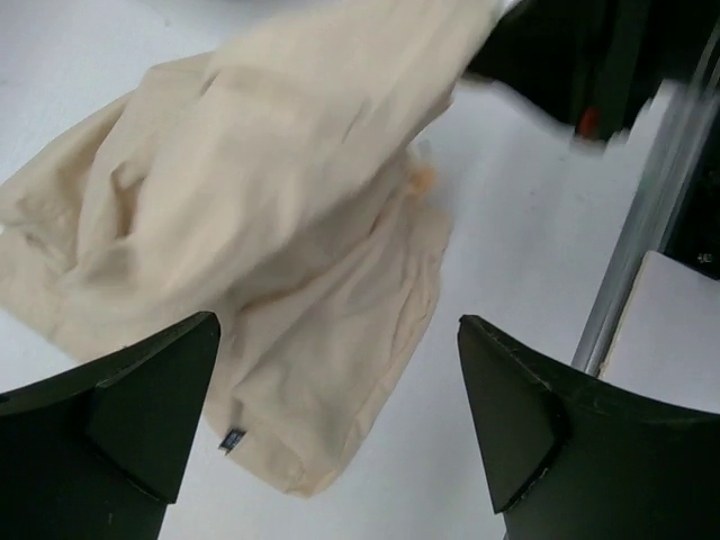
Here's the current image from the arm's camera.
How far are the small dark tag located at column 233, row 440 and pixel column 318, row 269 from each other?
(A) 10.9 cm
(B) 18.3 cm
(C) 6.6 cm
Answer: (B) 18.3 cm
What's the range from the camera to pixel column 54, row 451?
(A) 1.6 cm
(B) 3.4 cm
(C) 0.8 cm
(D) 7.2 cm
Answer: (D) 7.2 cm
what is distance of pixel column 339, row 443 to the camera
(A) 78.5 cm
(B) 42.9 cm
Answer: (B) 42.9 cm
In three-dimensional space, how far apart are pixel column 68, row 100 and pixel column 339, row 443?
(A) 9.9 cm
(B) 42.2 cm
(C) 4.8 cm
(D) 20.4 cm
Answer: (B) 42.2 cm
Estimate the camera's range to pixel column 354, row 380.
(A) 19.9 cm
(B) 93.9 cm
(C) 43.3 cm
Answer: (C) 43.3 cm
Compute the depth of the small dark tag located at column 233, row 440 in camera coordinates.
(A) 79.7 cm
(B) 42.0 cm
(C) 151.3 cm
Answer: (B) 42.0 cm
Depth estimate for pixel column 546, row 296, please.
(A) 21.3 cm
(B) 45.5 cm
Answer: (B) 45.5 cm
